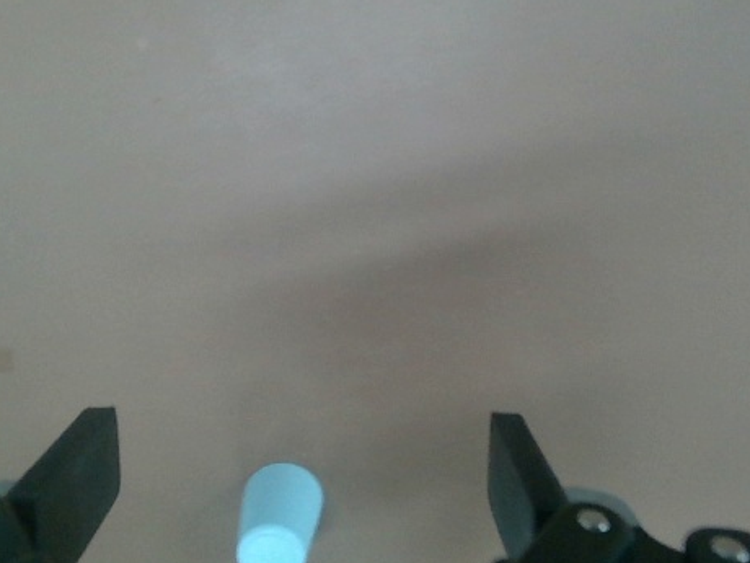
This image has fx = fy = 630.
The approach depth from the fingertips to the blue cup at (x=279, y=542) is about 32.3 centimeters.
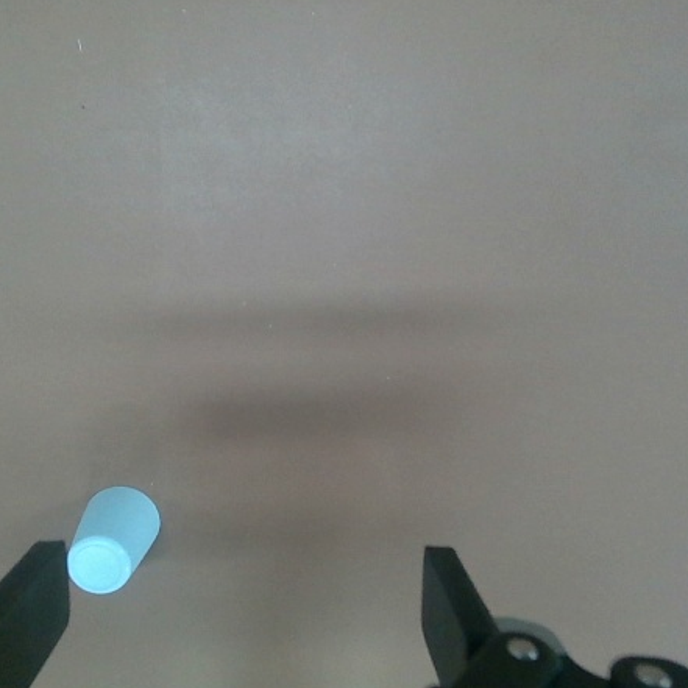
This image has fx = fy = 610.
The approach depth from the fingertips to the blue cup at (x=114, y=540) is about 33.8 centimeters.
